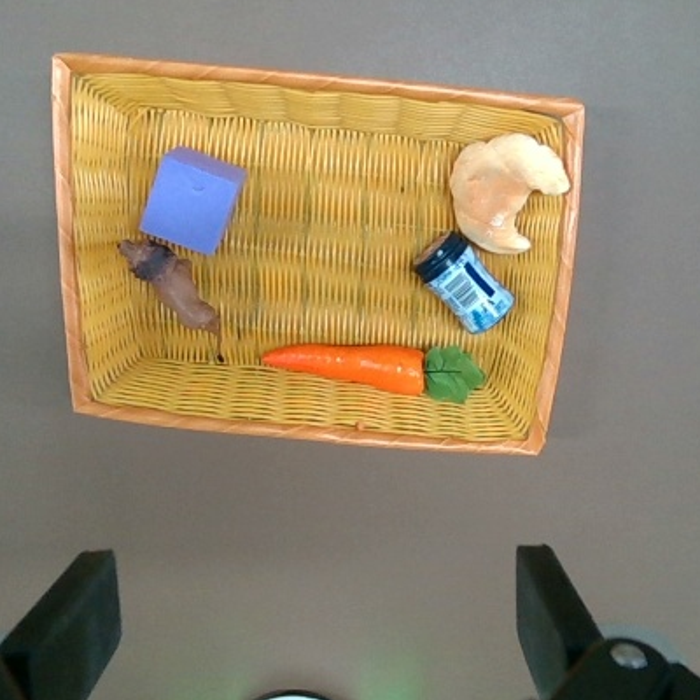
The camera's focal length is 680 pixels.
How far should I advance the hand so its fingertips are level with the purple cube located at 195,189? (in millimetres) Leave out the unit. 361
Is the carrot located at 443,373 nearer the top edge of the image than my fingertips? yes
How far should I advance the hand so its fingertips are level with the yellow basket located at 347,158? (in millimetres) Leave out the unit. 417
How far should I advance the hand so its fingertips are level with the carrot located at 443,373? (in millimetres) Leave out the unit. 405
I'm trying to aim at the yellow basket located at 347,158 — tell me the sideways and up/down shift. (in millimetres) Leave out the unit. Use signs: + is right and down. [1, -139]
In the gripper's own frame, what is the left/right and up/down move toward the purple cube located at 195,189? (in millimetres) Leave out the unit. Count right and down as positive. [-113, -110]
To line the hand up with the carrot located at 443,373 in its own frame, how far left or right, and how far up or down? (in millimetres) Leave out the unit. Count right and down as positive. [81, 40]
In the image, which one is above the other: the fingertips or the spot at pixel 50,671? the fingertips
